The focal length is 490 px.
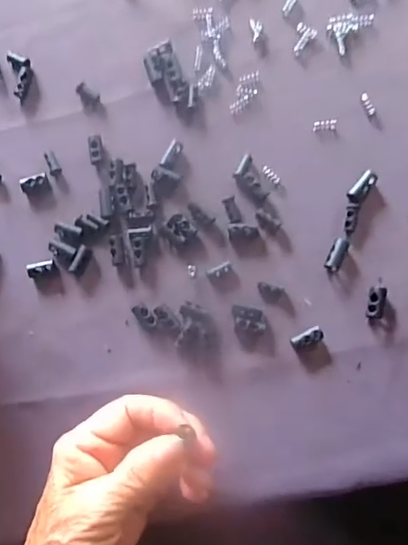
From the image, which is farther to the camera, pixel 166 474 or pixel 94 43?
pixel 94 43

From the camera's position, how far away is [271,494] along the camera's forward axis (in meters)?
0.289

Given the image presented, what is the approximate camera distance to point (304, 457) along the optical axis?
0.297 m

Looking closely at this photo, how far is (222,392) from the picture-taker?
0.305 meters

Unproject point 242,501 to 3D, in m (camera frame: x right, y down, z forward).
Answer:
(0.021, 0.136, 0.288)

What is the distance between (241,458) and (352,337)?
9.9cm

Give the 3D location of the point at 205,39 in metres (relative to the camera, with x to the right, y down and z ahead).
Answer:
(-0.003, -0.149, 0.339)

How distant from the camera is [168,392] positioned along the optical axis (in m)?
0.304

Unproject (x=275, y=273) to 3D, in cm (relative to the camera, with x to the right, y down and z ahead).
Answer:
(4.1, 0.3, 31.9)

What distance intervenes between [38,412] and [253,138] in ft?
0.728

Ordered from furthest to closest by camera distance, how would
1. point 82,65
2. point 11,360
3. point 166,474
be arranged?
point 82,65 → point 11,360 → point 166,474

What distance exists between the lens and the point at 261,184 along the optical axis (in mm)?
325

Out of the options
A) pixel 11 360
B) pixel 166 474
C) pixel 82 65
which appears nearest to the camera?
pixel 166 474

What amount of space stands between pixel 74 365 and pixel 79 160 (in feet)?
0.441

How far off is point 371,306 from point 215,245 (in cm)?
9.8

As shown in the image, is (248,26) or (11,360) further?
(248,26)

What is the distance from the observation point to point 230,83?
13.24 inches

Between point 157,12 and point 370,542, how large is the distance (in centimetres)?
44.3

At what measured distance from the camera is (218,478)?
0.958 feet

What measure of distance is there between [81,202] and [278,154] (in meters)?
0.128

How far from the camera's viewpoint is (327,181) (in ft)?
1.071

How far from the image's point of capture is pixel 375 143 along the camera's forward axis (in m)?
0.333
